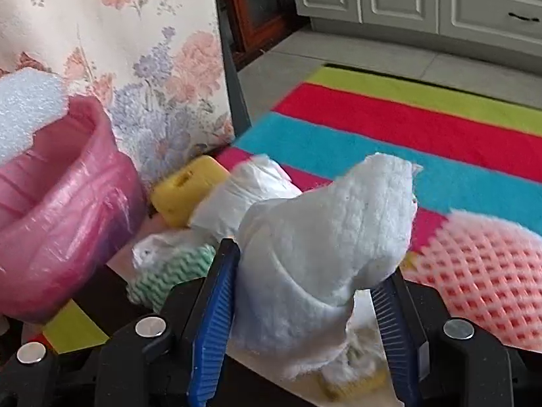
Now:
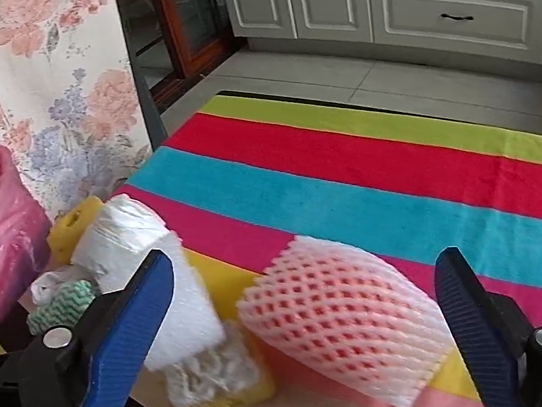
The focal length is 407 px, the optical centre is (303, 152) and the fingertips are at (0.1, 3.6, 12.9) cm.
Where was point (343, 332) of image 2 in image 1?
[517, 302]
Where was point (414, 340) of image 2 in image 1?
out of view
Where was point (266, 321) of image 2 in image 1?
[440, 290]
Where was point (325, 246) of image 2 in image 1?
[485, 220]
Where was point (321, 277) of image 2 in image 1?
[491, 249]
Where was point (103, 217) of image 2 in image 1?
[241, 177]
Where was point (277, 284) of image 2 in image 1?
[447, 255]
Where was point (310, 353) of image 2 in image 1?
[486, 323]
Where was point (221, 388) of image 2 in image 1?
[383, 361]
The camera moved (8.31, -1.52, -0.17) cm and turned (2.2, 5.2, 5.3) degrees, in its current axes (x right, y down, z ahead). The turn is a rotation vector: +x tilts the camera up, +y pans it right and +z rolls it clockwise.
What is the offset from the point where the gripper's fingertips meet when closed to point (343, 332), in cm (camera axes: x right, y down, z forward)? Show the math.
Same point in image 1: (517, 302)
Lens distortion: too large to triangulate
Estimated depth ≈ 19.2 cm
Right of the camera ≈ 2.0 cm
Down from the camera ≈ 9.1 cm
Offset = (right, down, depth) − fingertips = (2.0, 9.1, 19.2) − (0.1, 3.6, 12.9) = (1.9, 5.5, 6.3) cm
Between the fingers? no
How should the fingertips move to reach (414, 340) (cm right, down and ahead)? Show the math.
Same point in image 1: out of view, so can't triangulate
Estimated depth ≈ 18.5 cm
Right of the camera ≈ 5.6 cm
Down from the camera ≈ 9.5 cm
Offset = (right, down, depth) − fingertips = (5.6, 9.5, 18.5) − (0.1, 3.6, 12.9) = (5.5, 5.9, 5.6) cm
Between the fingers? no
